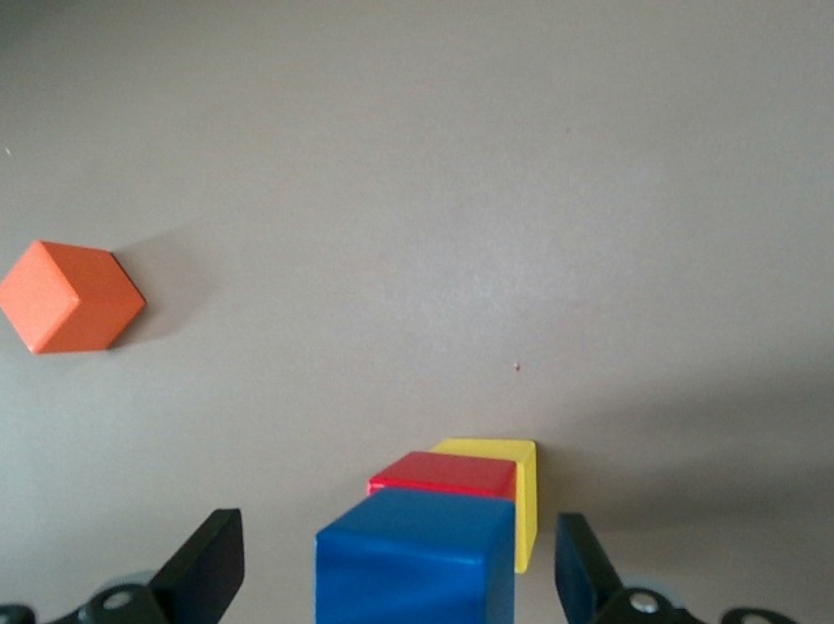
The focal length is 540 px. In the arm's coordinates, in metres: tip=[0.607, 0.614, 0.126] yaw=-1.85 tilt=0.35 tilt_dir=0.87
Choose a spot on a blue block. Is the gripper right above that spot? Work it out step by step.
Blue block: pixel (418, 577)
Spot straight below the gripper: (405, 526)
Error right in the image ≈ 0.012 m
Error up in the image ≈ -0.006 m
Image right, in the arm's axes = (cos(yaw), sin(yaw)) = (cos(-1.85), sin(-1.85)) = (-0.276, -0.961)
Image up, in the arm's axes = (-sin(yaw), cos(yaw)) = (0.961, -0.276)
Move = error right · image right + error up · image up = 0.012 · (-0.276, -0.961) + (-0.006) · (0.961, -0.276) = (-0.009, -0.010) m
Goal = tip + move = (0.607, 0.614) + (-0.009, -0.010) = (0.598, 0.604) m
Length of the move = √((-0.009)² + (-0.010)²) = 0.013 m
Lined up (within 0.02 m)? 0.013 < 0.02, so yes
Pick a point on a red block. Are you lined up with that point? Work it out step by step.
Red block: pixel (443, 475)
Spot straight below the gripper: (405, 526)
Error right in the image ≈ -0.002 m
Error up in the image ≈ 0.006 m
Image right, in the arm's axes = (cos(yaw), sin(yaw)) = (cos(-1.85), sin(-1.85)) = (-0.276, -0.961)
Image up, in the arm's axes = (-sin(yaw), cos(yaw)) = (0.961, -0.276)
Move = error right · image right + error up · image up = -0.002 · (-0.276, -0.961) + 0.006 · (0.961, -0.276) = (0.006, 0.000) m
Goal = tip + move = (0.607, 0.614) + (0.006, 0.000) = (0.613, 0.614) m
Length of the move = √(0.006² + 0.000²) = 0.006 m
Lined up (within 0.02 m)? 0.006 < 0.02, so yes
